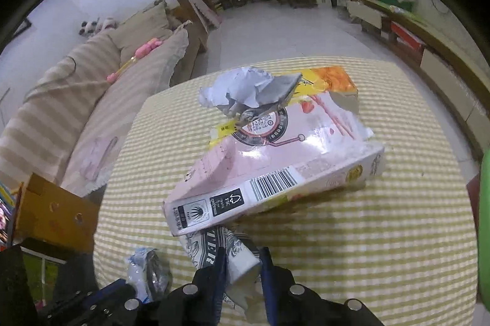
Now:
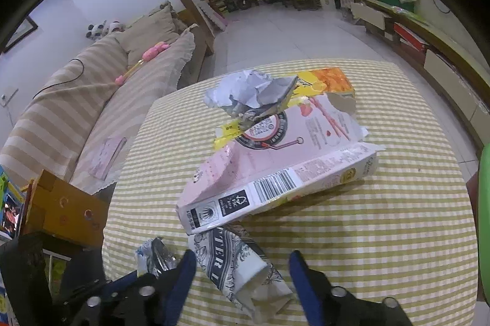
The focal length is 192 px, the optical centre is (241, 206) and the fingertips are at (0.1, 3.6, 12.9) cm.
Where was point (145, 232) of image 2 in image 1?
[137, 238]
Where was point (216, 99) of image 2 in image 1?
[211, 98]
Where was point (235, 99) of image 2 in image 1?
[232, 98]
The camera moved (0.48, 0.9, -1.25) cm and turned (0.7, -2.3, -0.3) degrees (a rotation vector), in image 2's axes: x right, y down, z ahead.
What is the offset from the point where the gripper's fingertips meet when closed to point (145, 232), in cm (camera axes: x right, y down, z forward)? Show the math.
Same point in image 1: (137, 238)
Lens distortion: too large to triangulate
Depth ≈ 23.5 cm
Right of the camera ≈ -13.1 cm
Down from the camera ≈ 3.5 cm
Offset = (right, down, depth) - fingertips = (-13.1, 3.5, 23.5) - (0.1, 3.6, 12.9) = (-13.2, -0.1, 10.6) cm
Would closing now pinch that exact spot? no
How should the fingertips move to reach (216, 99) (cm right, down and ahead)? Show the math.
Same point in image 1: (211, 98)
Lens distortion: too large to triangulate
Depth ≈ 17.2 cm
Right of the camera ≈ -2.6 cm
Down from the camera ≈ -10.9 cm
Offset = (right, down, depth) - fingertips = (-2.6, -10.9, 17.2) - (0.1, 3.6, 12.9) = (-2.7, -14.5, 4.3) cm
Would closing now pinch that exact spot? no
